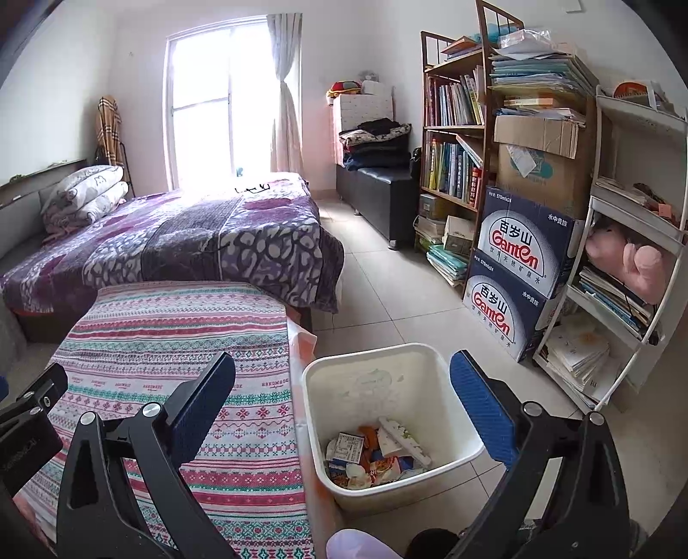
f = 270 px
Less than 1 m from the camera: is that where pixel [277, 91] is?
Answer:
no
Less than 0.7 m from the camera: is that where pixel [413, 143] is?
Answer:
no
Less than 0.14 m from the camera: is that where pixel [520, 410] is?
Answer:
yes
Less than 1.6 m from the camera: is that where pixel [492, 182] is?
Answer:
yes
